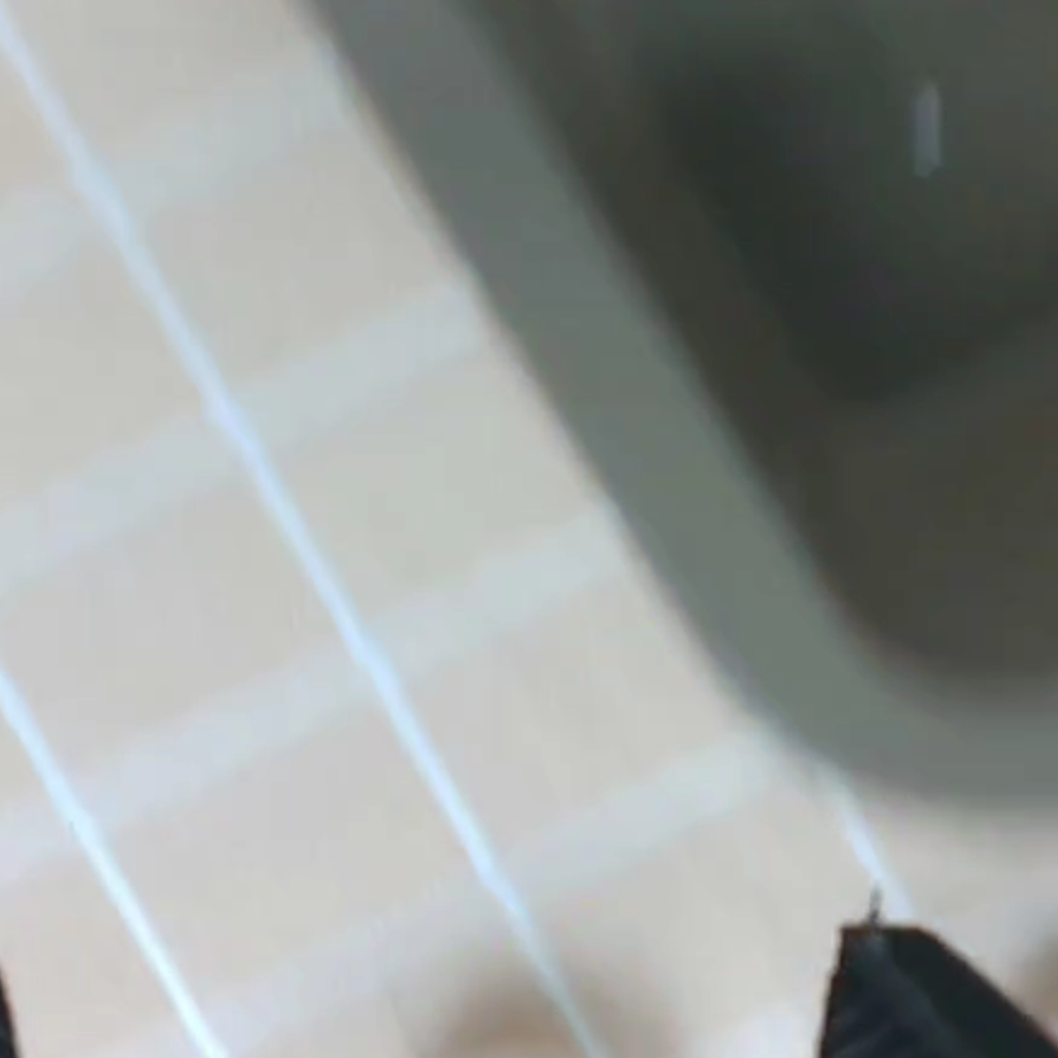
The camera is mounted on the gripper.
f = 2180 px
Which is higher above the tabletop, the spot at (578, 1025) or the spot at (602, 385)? The spot at (602, 385).
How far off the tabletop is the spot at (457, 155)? 10 centimeters.
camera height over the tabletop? 29 centimeters.
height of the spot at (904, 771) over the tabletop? 9 centimeters.
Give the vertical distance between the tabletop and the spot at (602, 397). 10 centimeters.
